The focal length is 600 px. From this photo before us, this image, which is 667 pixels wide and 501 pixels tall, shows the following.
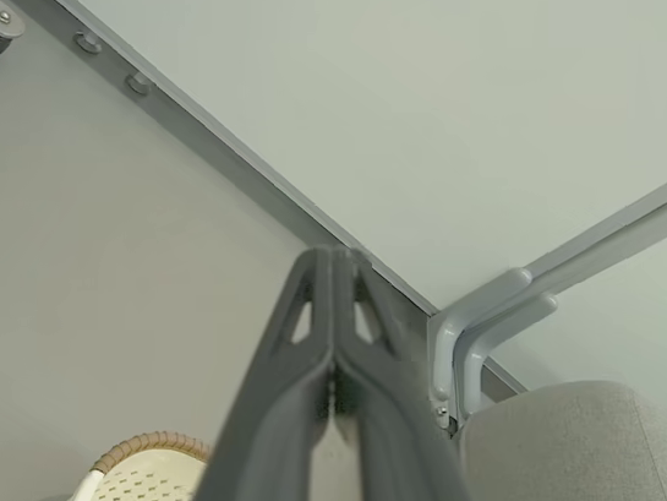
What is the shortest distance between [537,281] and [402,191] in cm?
27.4

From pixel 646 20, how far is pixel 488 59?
7.33 inches

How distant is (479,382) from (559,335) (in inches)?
6.49

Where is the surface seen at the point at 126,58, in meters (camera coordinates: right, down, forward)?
(-0.288, -0.268, 0.832)

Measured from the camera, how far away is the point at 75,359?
24.05 inches

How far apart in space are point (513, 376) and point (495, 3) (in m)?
0.663

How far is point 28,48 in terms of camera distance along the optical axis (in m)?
0.802

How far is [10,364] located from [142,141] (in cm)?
40.8

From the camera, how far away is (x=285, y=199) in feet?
3.311

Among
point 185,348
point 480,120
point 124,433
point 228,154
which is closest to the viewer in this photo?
point 124,433

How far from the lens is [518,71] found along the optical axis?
30.85 inches

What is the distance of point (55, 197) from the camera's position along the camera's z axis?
70.3 centimetres

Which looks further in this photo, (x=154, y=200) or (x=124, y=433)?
(x=154, y=200)

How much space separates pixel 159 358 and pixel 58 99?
1.248 feet

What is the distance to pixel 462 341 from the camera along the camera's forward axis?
3.432 feet

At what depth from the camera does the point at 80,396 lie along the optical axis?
59.3 centimetres

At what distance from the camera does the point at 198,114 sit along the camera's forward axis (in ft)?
2.856

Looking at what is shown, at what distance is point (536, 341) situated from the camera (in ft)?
3.441

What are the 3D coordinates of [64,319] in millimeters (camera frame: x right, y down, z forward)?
(-288, 73, 626)

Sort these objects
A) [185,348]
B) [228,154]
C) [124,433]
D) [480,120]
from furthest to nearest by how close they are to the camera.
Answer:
[228,154] → [480,120] → [185,348] → [124,433]

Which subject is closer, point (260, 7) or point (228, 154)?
point (260, 7)

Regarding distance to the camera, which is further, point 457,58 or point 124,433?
point 457,58

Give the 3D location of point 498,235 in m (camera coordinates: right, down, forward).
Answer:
(0.256, -0.022, 0.932)
